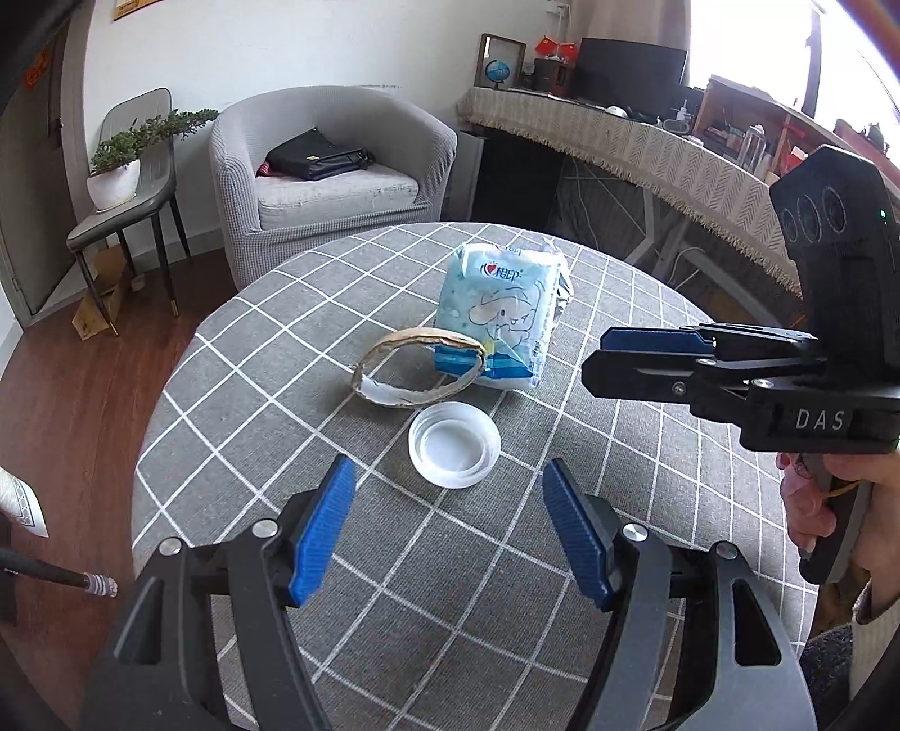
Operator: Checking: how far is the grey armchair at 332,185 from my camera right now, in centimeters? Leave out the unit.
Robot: 83.9
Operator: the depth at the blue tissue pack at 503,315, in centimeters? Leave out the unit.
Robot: 17.1
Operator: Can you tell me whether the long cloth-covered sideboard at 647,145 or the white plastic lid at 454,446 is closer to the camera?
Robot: white plastic lid
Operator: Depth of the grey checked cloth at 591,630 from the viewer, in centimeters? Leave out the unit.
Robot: 10.2
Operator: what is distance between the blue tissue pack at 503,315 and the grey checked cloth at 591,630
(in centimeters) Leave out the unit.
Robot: 15.3
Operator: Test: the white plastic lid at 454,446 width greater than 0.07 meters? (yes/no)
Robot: no
